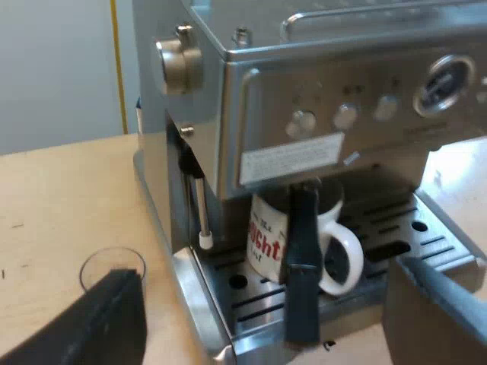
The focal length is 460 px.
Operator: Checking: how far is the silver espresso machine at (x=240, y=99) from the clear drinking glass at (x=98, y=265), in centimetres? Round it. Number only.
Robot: 22
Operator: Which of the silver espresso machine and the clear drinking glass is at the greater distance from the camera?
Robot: clear drinking glass
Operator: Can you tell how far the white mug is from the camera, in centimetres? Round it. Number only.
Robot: 40
